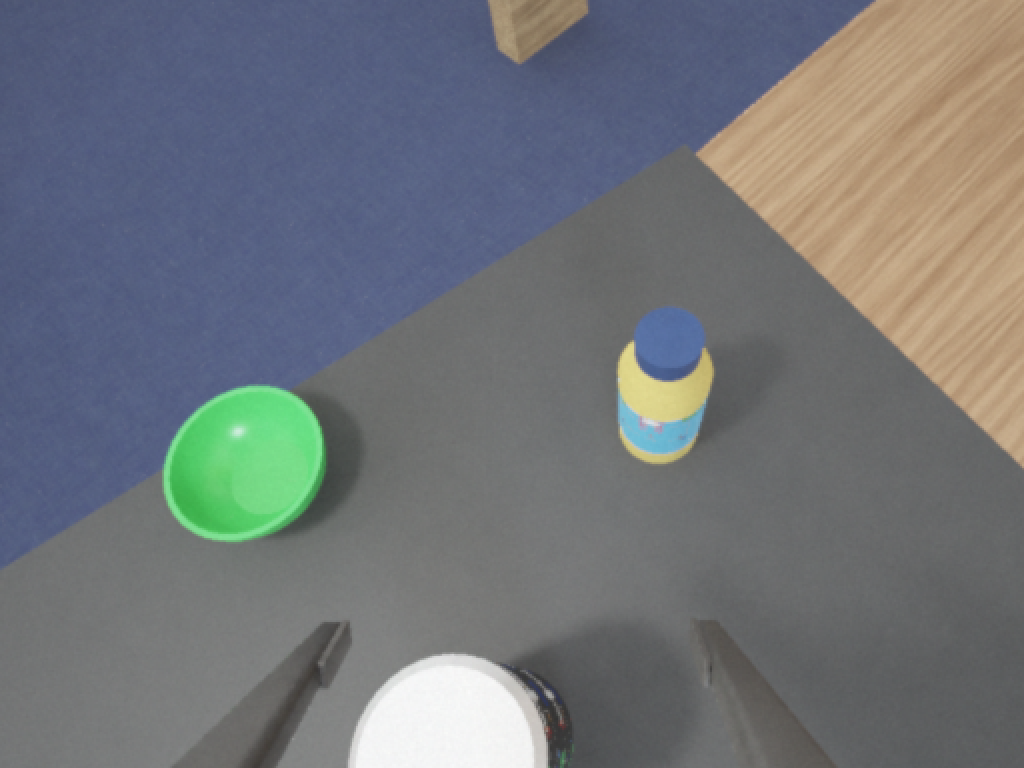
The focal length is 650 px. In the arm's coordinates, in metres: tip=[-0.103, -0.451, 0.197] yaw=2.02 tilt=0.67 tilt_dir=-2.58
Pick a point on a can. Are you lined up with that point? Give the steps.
Can: pixel (457, 763)
Where the gripper would land, going straight down: (577, 664)
Offset right in the image: about -0.031 m
Offset up in the image: about -0.034 m
Image right, in the arm's axes = (cos(yaw), sin(yaw)) = (cos(2.02), sin(2.02)) = (-0.434, 0.901)
Image up, in the arm's axes = (-sin(yaw), cos(yaw)) = (-0.901, -0.434)
Move = offset right * image right + offset up * image up = -0.031 * (-0.434, 0.901) + (-0.034) * (-0.901, -0.434) = (0.044, -0.013) m
Goal = tip + move = (-0.103, -0.451) + (0.044, -0.013) = (-0.059, -0.464) m
Length of the move = sqrt(0.044^2 + (-0.013)^2) = 0.046 m
Lined up (within 0.02 m)? 0.046 >= 0.02, so no
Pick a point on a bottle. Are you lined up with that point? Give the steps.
Bottle: pixel (663, 385)
Where the gripper would land, going straight down: (577, 664)
Offset right in the image: about 0.046 m
Offset up in the image: about 0.114 m
Image right, in the arm's axes = (cos(yaw), sin(yaw)) = (cos(2.02), sin(2.02)) = (-0.434, 0.901)
Image up, in the arm's axes = (-sin(yaw), cos(yaw)) = (-0.901, -0.434)
Move = offset right * image right + offset up * image up = 0.046 * (-0.434, 0.901) + 0.114 * (-0.901, -0.434) = (-0.123, -0.008) m
Goal = tip + move = (-0.103, -0.451) + (-0.123, -0.008) = (-0.226, -0.459) m
Length of the move = sqrt((-0.123)^2 + (-0.008)^2) = 0.123 m
Lined up (within 0.02 m)? 0.123 >= 0.02, so no
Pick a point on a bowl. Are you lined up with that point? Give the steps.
Bowl: pixel (245, 465)
Where the gripper would land, going straight down: (577, 664)
Offset right in the image: about -0.193 m
Offset up in the image: about 0.113 m
Image right, in the arm's axes = (cos(yaw), sin(yaw)) = (cos(2.02), sin(2.02)) = (-0.434, 0.901)
Image up, in the arm's axes = (-sin(yaw), cos(yaw)) = (-0.901, -0.434)
Move = offset right * image right + offset up * image up = -0.193 * (-0.434, 0.901) + 0.113 * (-0.901, -0.434) = (-0.018, -0.223) m
Goal = tip + move = (-0.103, -0.451) + (-0.018, -0.223) = (-0.121, -0.674) m
Length of the move = sqrt((-0.018)^2 + (-0.223)^2) = 0.224 m
Lined up (within 0.02 m)? 0.224 >= 0.02, so no
